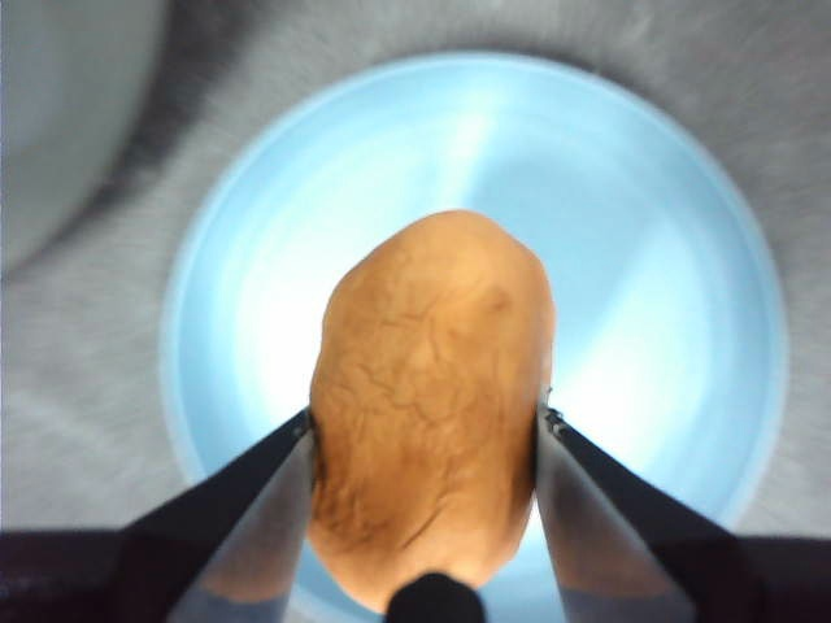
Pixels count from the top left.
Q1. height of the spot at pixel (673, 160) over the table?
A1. It's 1.9 cm up.

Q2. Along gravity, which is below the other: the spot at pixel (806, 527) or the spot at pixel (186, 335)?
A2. The spot at pixel (806, 527) is lower.

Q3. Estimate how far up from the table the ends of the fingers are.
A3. I'd estimate 8.5 cm.

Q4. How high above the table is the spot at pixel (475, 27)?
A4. Its height is 0.0 cm.

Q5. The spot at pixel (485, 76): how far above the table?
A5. Its height is 2.2 cm.

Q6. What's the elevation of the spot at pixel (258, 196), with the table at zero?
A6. It's 2.0 cm up.

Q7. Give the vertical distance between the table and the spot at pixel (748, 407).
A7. Its height is 1.6 cm.

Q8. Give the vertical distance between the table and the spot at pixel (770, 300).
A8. It's 2.4 cm up.

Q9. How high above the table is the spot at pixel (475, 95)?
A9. Its height is 1.8 cm.

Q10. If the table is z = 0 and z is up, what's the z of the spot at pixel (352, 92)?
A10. Its height is 2.6 cm.

